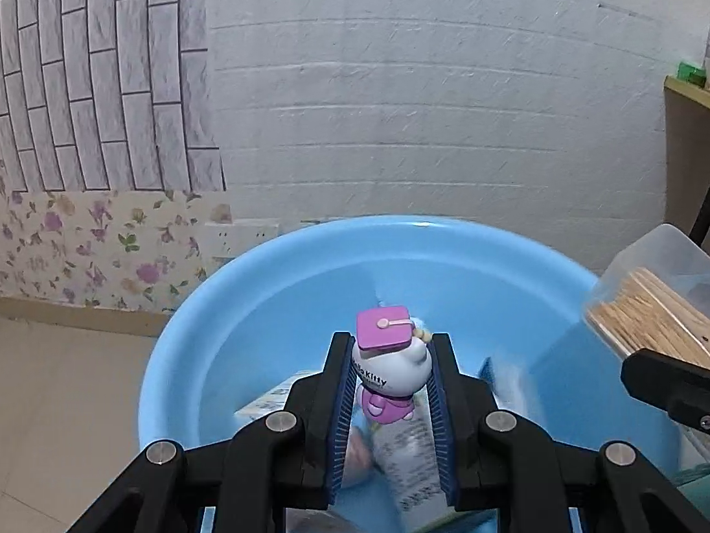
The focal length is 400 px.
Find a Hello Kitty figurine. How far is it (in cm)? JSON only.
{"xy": [390, 358], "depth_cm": 10.7}
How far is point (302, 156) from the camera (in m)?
0.721
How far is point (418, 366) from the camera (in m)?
0.108
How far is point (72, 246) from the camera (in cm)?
79.1
